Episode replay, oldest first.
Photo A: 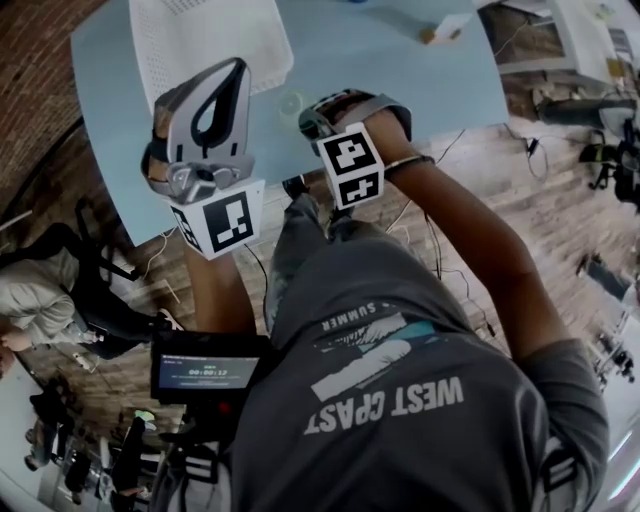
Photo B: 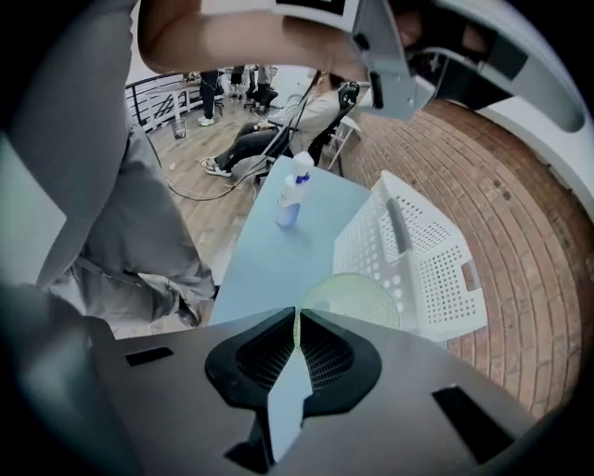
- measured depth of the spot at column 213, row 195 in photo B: 1.07 meters
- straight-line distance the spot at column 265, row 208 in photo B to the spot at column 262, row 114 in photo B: 2.99 meters
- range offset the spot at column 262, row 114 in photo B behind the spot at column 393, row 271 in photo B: 2.00 meters
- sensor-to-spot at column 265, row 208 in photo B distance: 0.37 meters
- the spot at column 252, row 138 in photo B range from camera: 0.92 meters
